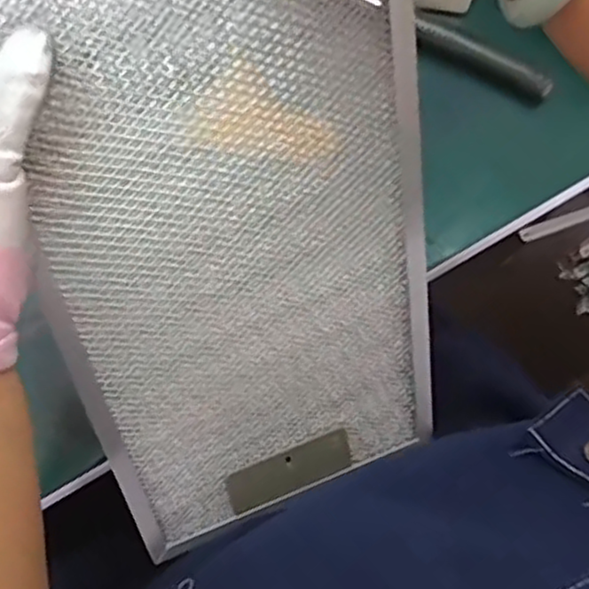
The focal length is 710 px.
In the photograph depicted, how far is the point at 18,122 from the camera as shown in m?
0.260

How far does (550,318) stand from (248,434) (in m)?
0.447

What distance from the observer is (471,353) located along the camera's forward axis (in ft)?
1.758

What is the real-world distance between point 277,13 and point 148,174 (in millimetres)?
89

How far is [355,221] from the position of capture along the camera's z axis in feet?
1.273

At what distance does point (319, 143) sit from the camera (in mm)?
358

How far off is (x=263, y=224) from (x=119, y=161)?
8.4 centimetres

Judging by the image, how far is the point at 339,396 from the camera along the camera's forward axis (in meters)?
0.449

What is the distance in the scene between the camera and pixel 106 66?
29.8cm

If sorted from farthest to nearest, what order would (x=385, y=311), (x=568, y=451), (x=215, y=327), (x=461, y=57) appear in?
(x=461, y=57) → (x=385, y=311) → (x=215, y=327) → (x=568, y=451)

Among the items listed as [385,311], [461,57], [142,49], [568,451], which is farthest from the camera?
[461,57]

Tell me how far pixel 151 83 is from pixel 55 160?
53mm

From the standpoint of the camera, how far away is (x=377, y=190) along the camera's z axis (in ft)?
1.254

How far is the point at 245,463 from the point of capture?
1.447 ft

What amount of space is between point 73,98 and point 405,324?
23.4cm

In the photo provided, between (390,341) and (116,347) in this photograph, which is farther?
(390,341)

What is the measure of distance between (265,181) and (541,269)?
0.472m

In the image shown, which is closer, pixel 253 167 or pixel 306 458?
pixel 253 167

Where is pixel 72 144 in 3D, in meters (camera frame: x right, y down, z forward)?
(-0.095, -0.064, 0.304)

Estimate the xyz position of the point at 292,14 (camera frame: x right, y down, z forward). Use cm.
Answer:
(-0.2, -12.2, 32.3)

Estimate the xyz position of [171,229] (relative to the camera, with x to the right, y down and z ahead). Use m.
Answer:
(-0.060, -0.031, 0.345)

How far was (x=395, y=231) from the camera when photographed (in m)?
0.399
